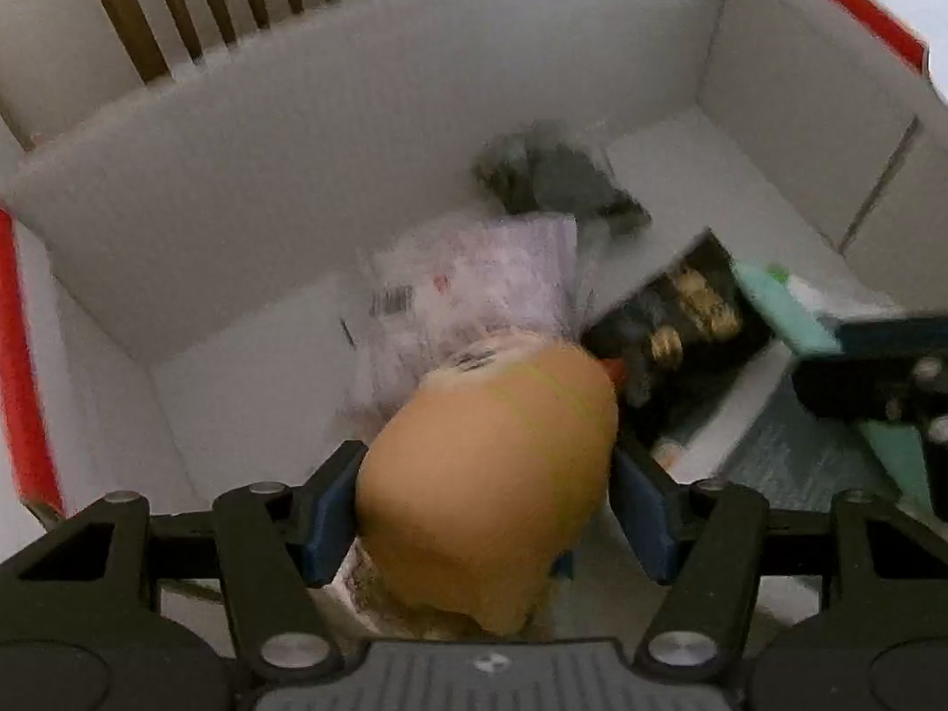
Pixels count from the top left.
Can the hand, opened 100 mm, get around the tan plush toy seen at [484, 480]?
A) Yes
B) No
A)
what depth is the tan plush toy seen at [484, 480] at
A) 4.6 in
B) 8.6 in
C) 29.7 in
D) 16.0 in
A)
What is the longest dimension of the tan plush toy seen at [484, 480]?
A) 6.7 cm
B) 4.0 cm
A)
